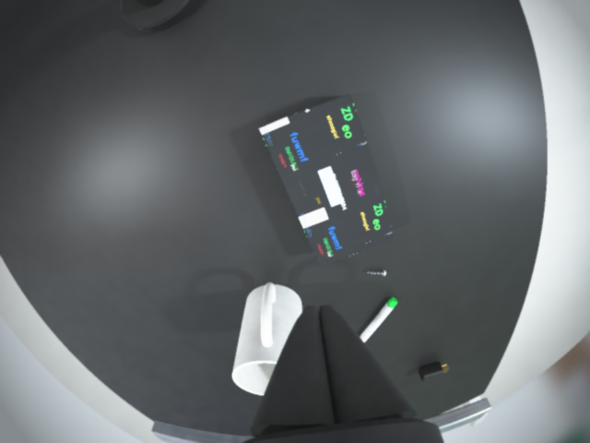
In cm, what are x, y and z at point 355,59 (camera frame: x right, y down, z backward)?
(5.8, -15.5, -20.3)

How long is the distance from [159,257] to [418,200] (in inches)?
12.60

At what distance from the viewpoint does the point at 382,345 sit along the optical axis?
36.5 cm

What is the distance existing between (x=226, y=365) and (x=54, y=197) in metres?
0.392

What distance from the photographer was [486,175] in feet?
0.819

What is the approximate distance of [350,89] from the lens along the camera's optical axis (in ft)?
0.706

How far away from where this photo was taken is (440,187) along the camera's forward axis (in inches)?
10.10

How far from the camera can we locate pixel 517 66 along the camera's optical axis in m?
0.188

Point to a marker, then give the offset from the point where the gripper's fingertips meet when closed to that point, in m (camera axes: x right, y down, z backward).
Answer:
(379, 318), offset (0.106, 0.088, -0.194)

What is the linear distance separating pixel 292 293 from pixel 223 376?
256 mm

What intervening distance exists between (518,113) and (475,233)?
176 mm

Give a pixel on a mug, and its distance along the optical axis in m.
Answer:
(251, 334), 0.236 m

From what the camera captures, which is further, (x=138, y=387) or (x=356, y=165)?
(x=138, y=387)

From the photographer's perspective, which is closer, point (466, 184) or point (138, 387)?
point (466, 184)

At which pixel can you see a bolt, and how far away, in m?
(378, 272), 0.296 m

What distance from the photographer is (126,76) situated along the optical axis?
19.8 cm

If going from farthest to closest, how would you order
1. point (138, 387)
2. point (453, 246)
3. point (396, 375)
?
point (138, 387) > point (396, 375) > point (453, 246)

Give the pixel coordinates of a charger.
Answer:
(432, 371)

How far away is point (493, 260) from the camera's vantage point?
0.304 metres

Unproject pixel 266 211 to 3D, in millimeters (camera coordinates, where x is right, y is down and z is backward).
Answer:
(-30, -10, -266)

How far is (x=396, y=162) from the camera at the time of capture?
0.245 meters
